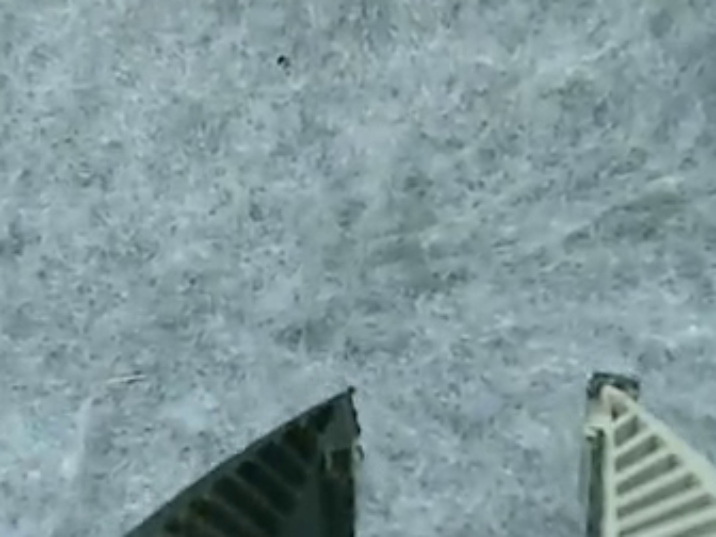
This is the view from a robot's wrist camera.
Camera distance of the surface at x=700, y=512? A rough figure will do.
10 cm

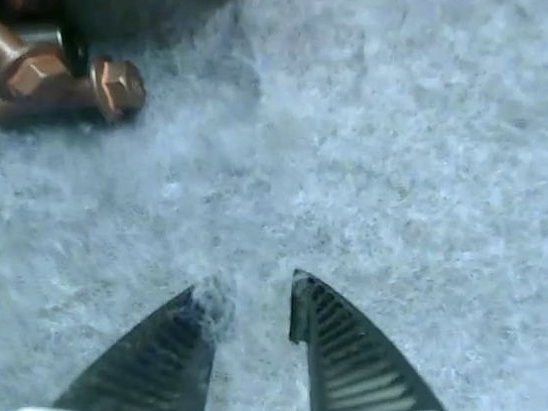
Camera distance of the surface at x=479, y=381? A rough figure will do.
15 cm

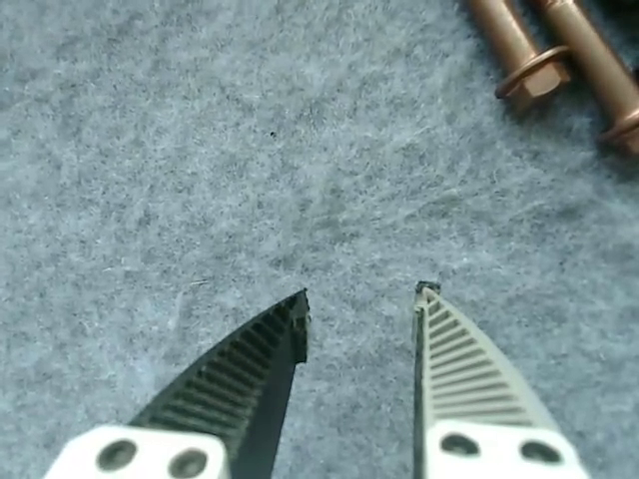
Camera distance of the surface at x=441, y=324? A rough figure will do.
11 cm

